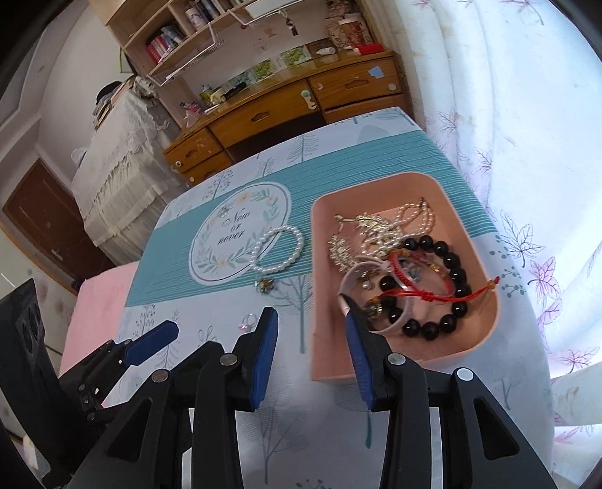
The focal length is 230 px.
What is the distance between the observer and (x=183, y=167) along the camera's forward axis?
1113 mm

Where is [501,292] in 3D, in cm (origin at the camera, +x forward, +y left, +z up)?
(14.3, -17.3, -3.9)

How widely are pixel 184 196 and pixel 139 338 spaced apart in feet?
1.721

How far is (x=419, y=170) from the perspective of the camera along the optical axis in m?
0.269

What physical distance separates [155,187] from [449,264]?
1.396 meters

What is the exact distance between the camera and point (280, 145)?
489mm

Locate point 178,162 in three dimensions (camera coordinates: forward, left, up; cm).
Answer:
(108.7, 66.7, 45.2)

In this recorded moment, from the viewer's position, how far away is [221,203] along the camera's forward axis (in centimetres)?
43.9

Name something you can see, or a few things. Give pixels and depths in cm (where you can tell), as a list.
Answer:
- black bead bracelet (453,273)
- red cord bracelet (423,293)
- pink tray (319,286): 18.6 cm

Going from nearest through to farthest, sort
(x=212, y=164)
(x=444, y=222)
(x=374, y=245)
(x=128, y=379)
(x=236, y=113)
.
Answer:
(x=444, y=222) < (x=374, y=245) < (x=128, y=379) < (x=236, y=113) < (x=212, y=164)

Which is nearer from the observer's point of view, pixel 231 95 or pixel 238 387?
pixel 238 387

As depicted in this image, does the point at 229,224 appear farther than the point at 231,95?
No

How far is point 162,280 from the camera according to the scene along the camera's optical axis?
1.260 feet

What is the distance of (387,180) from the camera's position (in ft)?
0.722

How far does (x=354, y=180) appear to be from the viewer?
0.309m

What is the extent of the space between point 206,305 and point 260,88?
39.55 inches

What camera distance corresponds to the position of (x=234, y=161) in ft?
3.582

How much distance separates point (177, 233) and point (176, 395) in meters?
0.474
